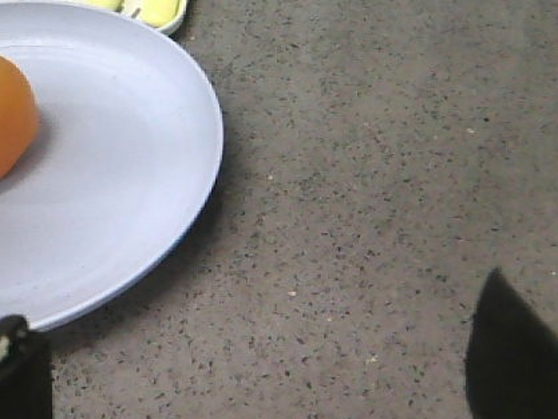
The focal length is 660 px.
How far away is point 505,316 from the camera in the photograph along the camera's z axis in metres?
0.108

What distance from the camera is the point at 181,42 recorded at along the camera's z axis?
1.381ft

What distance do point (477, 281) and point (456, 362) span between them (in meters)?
0.045

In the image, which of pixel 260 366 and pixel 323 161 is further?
pixel 323 161

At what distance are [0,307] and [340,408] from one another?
155 millimetres

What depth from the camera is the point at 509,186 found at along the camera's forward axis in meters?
0.361

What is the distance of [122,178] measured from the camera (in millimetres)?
343

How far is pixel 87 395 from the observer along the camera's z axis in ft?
0.895

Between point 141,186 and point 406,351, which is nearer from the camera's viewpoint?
point 406,351

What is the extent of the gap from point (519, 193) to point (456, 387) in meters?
0.121

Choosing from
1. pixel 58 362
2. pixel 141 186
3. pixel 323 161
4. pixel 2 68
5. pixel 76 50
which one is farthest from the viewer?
pixel 76 50

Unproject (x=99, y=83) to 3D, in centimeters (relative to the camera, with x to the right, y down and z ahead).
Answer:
(-10.6, -7.4, 38.2)

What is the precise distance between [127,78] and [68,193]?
84 millimetres

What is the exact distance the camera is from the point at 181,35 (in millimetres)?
425

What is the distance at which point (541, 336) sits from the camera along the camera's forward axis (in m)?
0.100

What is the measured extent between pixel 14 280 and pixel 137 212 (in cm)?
6.6

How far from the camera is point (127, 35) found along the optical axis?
380 millimetres

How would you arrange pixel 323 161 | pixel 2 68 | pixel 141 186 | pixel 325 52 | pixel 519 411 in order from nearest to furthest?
pixel 519 411 → pixel 2 68 → pixel 141 186 → pixel 323 161 → pixel 325 52

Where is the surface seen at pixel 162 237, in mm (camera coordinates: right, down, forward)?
(-54, 13, 301)

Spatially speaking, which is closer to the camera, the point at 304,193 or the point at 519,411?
the point at 519,411

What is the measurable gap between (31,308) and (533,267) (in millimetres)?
236

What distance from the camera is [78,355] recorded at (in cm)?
28.4

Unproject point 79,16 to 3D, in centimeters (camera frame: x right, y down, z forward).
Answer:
(-12.0, -11.6, 38.5)
